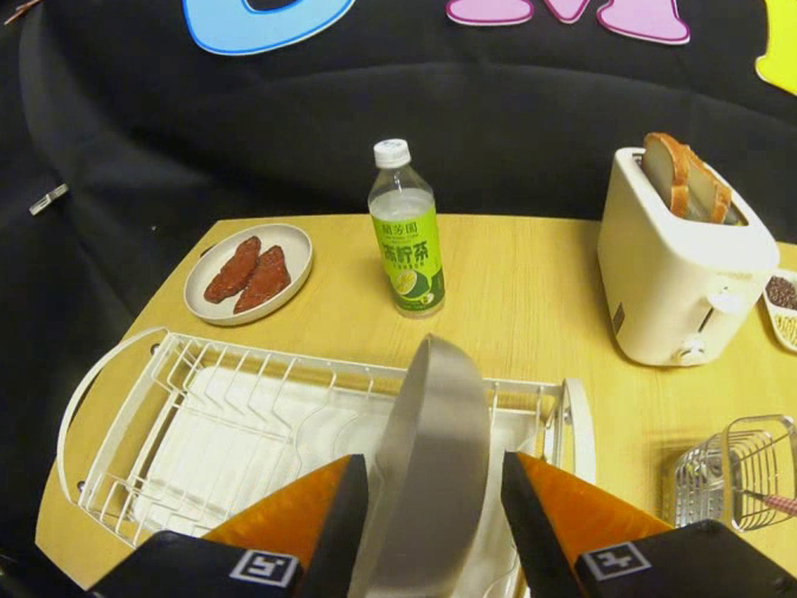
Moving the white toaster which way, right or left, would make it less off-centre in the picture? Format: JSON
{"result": "left"}
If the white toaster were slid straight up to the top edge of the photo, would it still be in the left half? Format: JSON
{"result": "no"}
